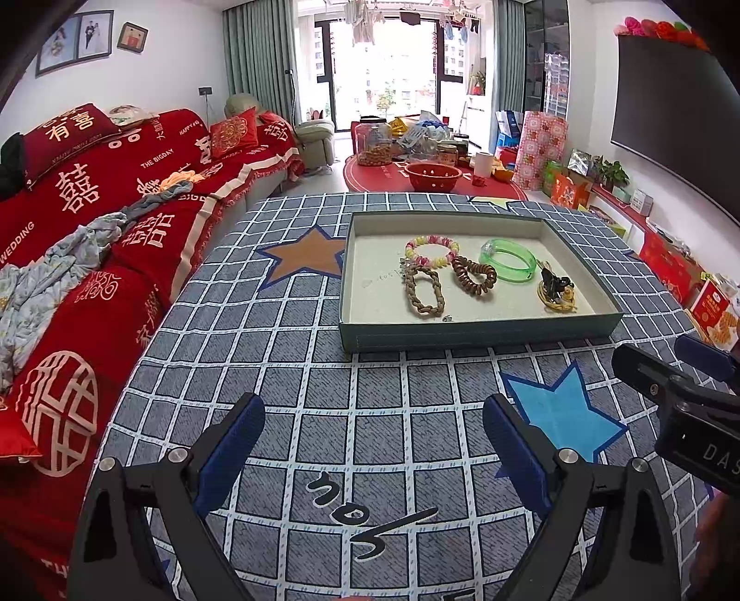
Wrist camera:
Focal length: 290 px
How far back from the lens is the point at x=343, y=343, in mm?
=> about 229 mm
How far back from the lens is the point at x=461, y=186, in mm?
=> about 881 mm
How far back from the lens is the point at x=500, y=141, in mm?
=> about 2528 mm
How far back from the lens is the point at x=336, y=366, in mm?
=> about 229 mm
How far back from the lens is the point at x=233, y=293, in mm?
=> about 308 mm
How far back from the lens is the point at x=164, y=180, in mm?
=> about 1038 mm
